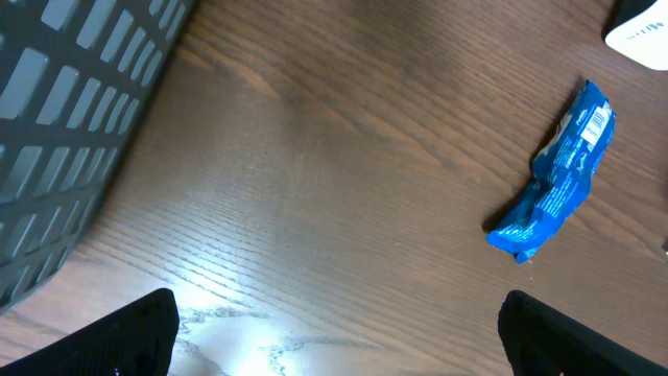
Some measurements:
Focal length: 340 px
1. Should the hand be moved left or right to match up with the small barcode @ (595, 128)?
right
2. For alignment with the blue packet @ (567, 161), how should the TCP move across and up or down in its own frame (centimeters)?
20.7 centimeters right / 3.8 centimeters down
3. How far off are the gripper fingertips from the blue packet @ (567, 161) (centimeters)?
29.7 centimeters
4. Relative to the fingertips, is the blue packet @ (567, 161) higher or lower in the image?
higher
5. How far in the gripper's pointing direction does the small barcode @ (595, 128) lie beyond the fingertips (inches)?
9.0 inches
